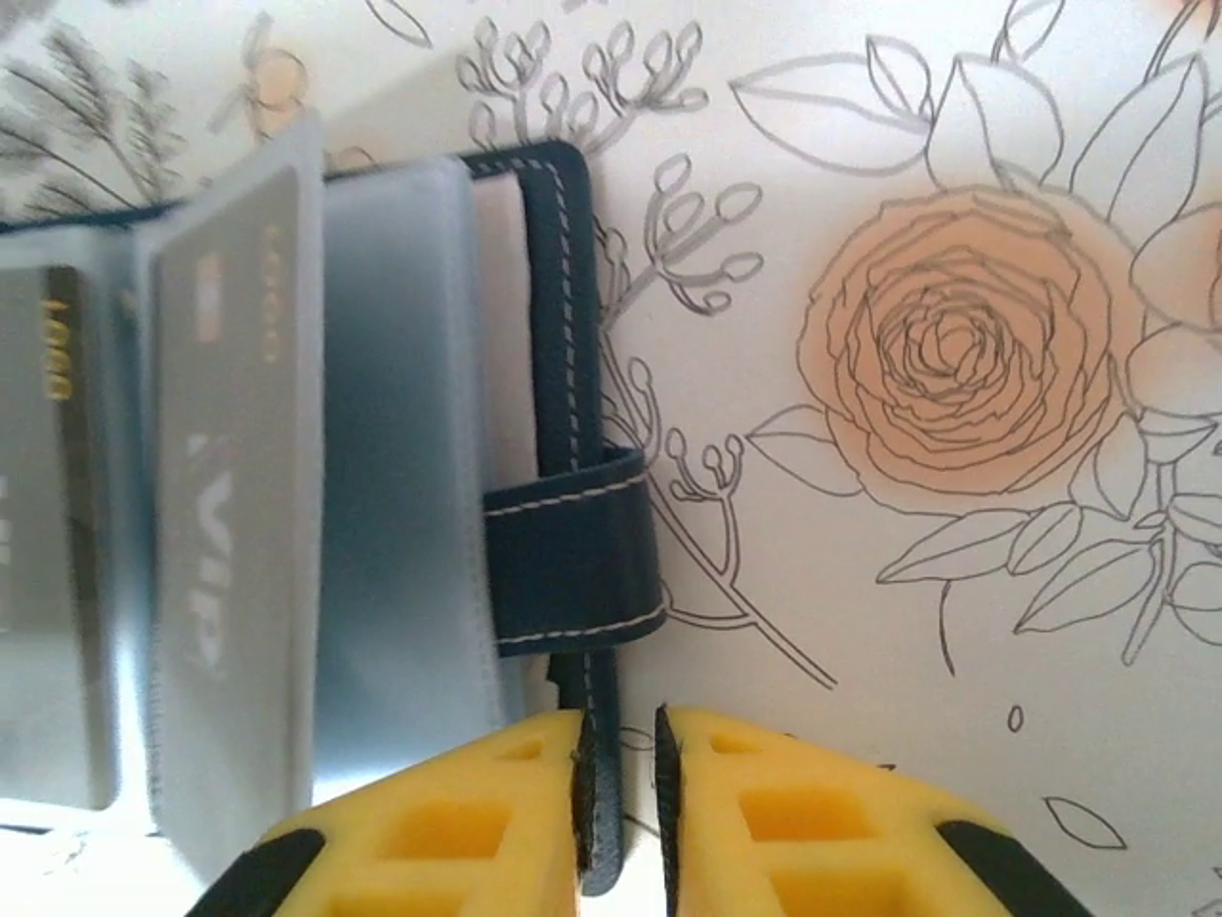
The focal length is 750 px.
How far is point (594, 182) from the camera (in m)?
0.103
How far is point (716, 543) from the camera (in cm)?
10.1
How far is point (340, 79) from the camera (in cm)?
11.2
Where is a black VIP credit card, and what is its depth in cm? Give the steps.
Pixel: (58, 759)
Opposite edges: (57, 266), (57, 803)
Span in pixels = 803 - 266 = 537 px
Actual span: about 8.4 cm
Depth = focal length * actual span / span in pixels = 750 * 8.4 / 537 = 11.7 cm
